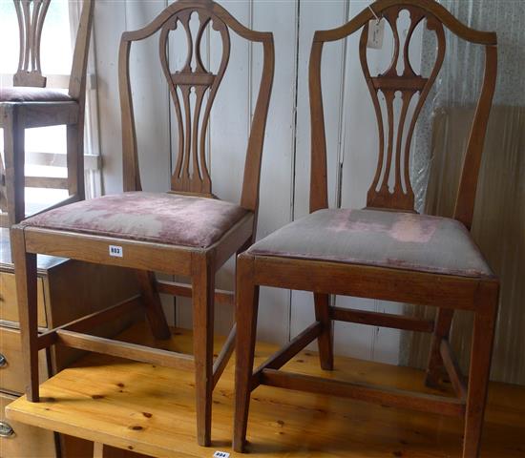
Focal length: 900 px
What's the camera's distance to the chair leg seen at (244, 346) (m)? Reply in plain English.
The chair leg seen at (244, 346) has a depth from the camera of 1.89m.
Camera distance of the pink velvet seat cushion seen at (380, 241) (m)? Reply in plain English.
The estimated depth of the pink velvet seat cushion seen at (380, 241) from the camera is 1.82m.
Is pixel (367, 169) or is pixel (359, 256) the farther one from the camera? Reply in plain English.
Checking pixel (367, 169) against pixel (359, 256), the farther from the camera turns out to be pixel (367, 169).
